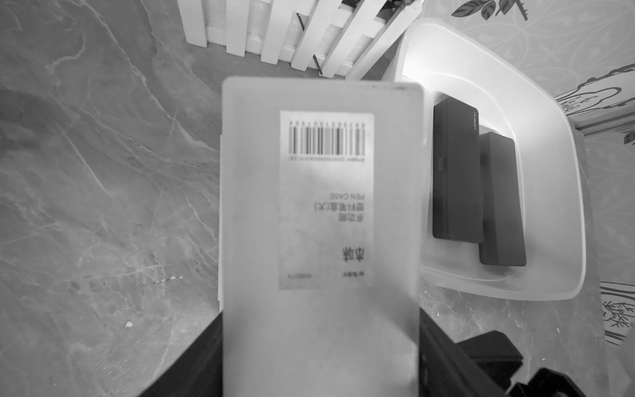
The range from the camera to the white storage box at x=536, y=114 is 36.3 cm.
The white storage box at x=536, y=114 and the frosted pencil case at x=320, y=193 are 47.3 cm apart.
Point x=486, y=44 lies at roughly 41.2 cm from the camera.
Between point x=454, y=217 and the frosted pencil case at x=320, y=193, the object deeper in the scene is point x=454, y=217.
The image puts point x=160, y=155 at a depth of 20.3 cm.
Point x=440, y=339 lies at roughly 7.4 cm from the camera.
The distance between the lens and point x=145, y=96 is 20.4 cm.
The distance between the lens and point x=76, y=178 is 17.9 cm.
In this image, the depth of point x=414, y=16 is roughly 20.2 cm.
